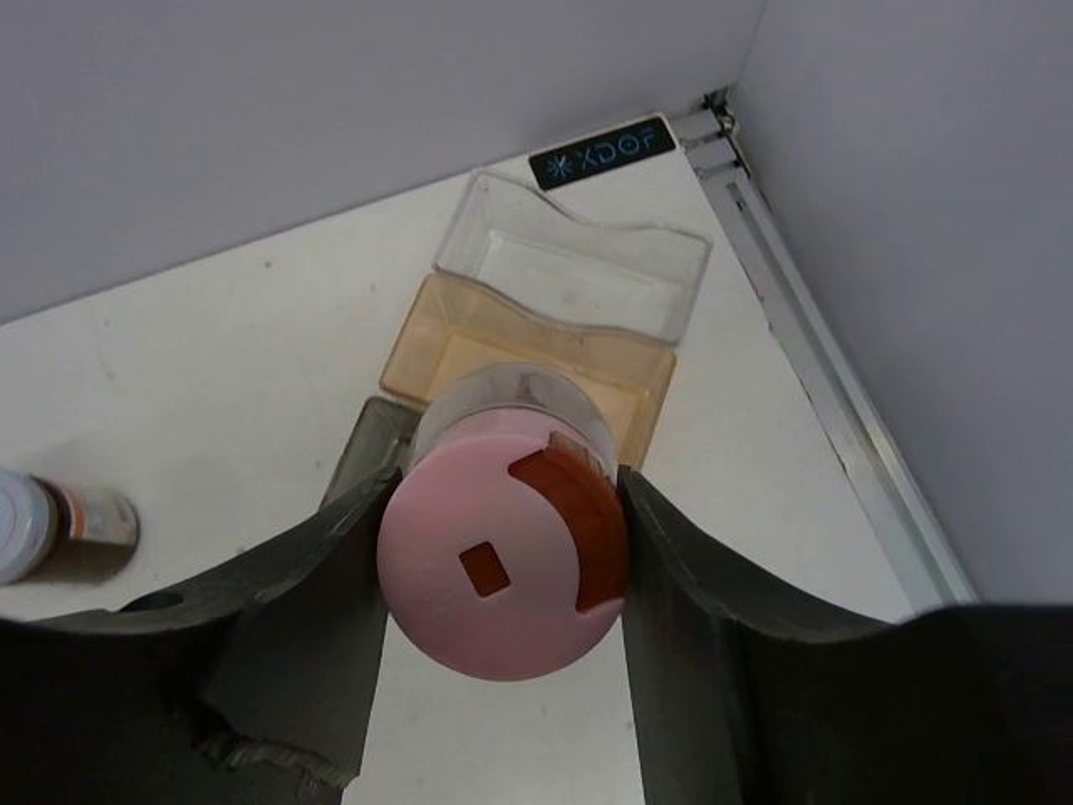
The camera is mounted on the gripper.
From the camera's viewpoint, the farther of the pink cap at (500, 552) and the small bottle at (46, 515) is the small bottle.
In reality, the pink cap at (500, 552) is 1.8 in wide.
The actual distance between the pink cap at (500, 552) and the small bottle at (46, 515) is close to 13.7 in.
